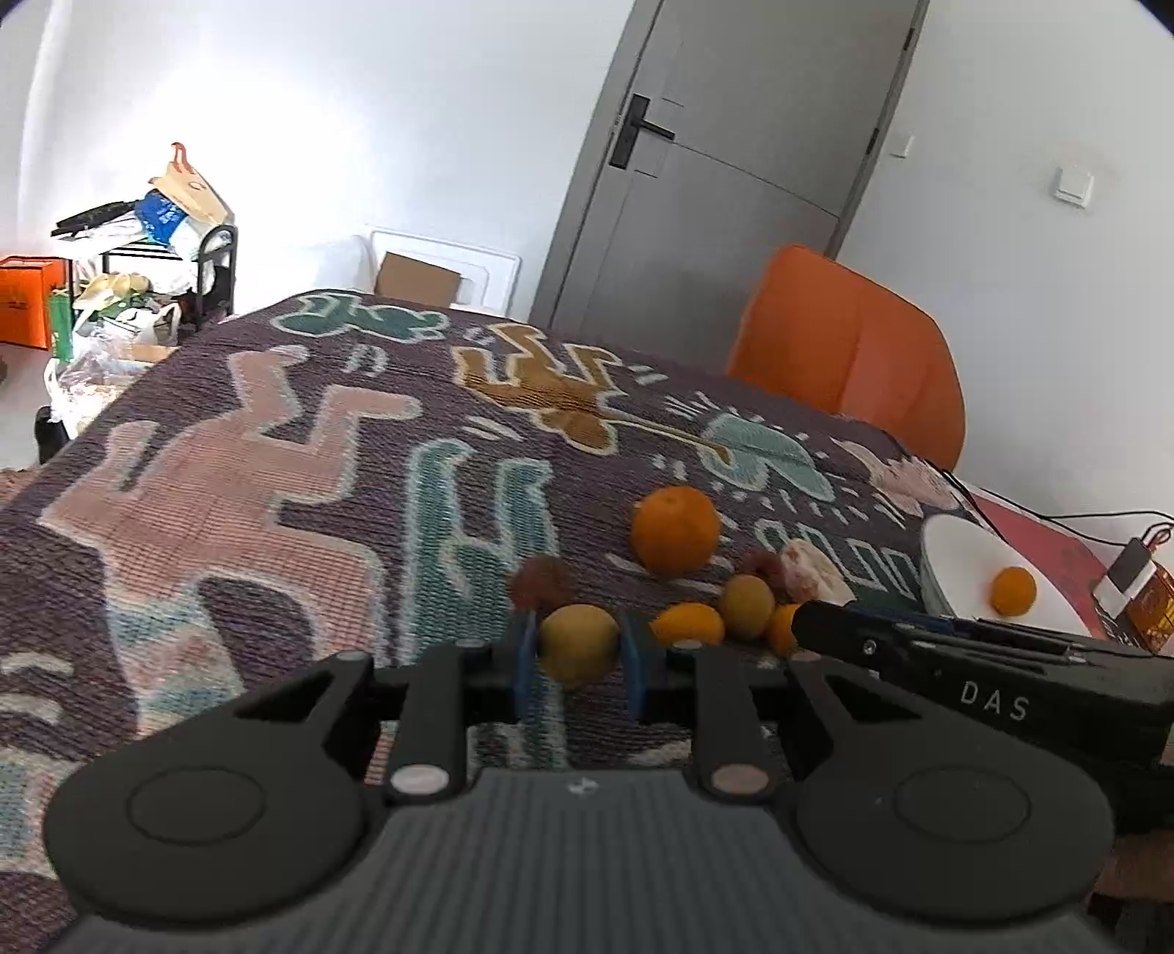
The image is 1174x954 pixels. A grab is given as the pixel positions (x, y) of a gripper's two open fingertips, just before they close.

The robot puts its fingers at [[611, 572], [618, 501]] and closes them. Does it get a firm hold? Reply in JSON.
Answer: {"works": false, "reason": "slips"}

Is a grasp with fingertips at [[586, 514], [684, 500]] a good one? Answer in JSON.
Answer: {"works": false, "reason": "slips"}

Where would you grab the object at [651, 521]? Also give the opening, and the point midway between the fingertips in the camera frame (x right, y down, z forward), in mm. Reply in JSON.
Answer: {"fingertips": [[597, 536], [737, 567]], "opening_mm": 70, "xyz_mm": [39, 28, 244]}

